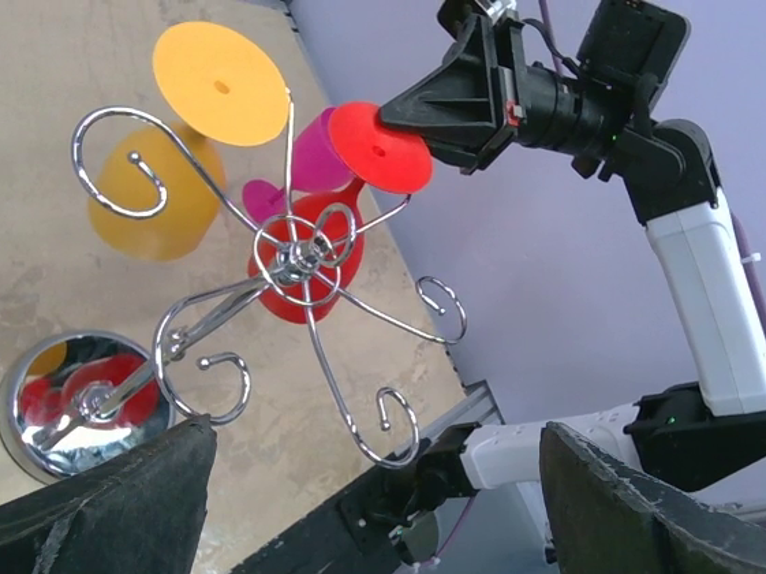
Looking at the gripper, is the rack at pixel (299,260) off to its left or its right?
Going by the photo, left.

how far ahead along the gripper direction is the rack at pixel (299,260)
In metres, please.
Around 0.162 m forward.

